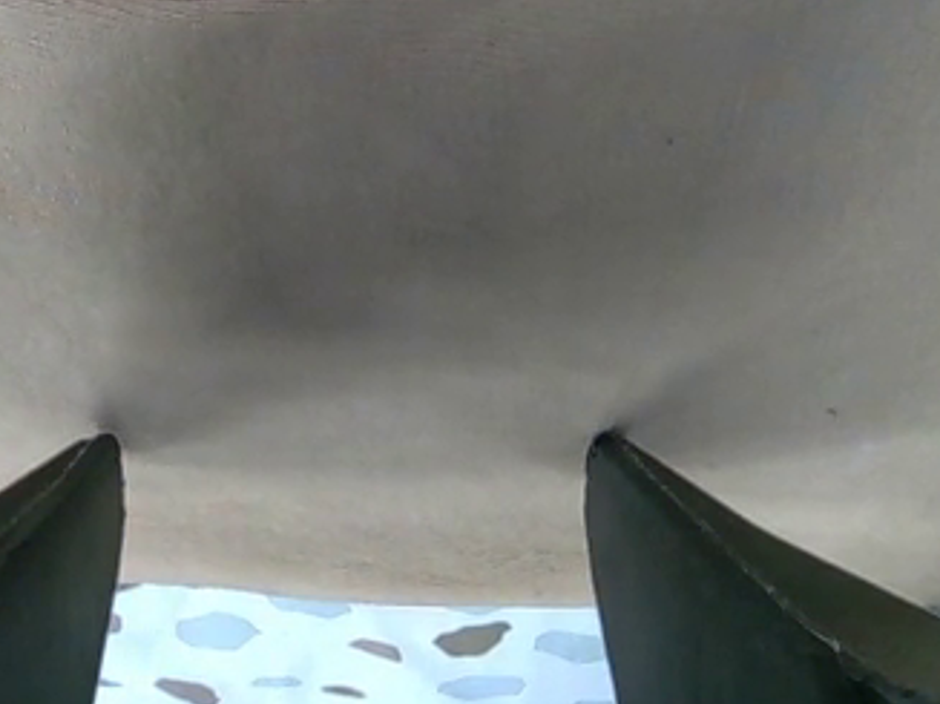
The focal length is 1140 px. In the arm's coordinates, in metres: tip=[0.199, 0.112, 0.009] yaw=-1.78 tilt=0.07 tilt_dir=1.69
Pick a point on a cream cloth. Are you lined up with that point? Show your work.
Cream cloth: pixel (878, 222)
Spot straight below the gripper: (352, 449)
Gap right in the picture ~ 0.051 m
Gap up in the picture ~ 0.048 m
Picture right, in the arm's axes = (cos(yaw), sin(yaw)) = (cos(-1.78), sin(-1.78)) = (-0.208, -0.978)
Picture up, in the arm's axes = (-sin(yaw), cos(yaw)) = (0.978, -0.208)
Move = gap right * picture right + gap up * picture up = 0.051 * (-0.208, -0.978) + 0.048 * (0.978, -0.208) = (0.036, -0.060) m
New position = tip + move = (0.199, 0.112) + (0.036, -0.060) = (0.235, 0.052) m
Distance to move = sqrt(0.036**2 + (-0.060)**2) = 0.070 m
Lined up (within 0.02 m)? 0.070 >= 0.02, so no
